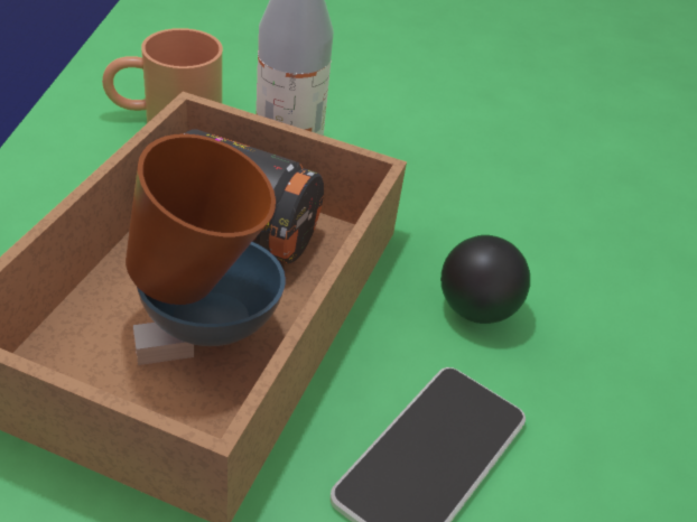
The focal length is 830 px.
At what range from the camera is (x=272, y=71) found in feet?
2.16

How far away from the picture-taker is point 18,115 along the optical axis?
202.8 cm

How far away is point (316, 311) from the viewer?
0.53 m

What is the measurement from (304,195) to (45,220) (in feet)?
0.59

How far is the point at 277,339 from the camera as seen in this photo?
0.60 m

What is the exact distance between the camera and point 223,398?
555 mm

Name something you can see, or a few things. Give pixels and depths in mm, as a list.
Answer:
- ball (485,279): 590 mm
- bottle (296,34): 635 mm
- mug (168,76): 721 mm
- phone (427,464): 528 mm

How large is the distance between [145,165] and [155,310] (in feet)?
0.30

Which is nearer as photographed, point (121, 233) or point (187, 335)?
point (187, 335)

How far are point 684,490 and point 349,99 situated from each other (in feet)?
1.61

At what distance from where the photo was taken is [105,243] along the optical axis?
0.64 metres

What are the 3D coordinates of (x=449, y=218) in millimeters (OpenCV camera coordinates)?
(89, -37, 724)

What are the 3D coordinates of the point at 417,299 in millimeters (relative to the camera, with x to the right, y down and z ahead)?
(54, 30, 647)

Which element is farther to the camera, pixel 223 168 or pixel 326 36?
pixel 326 36

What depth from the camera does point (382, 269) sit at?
0.67 metres

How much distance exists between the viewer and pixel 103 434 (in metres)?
0.47

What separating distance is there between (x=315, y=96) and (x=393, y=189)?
10.8 centimetres
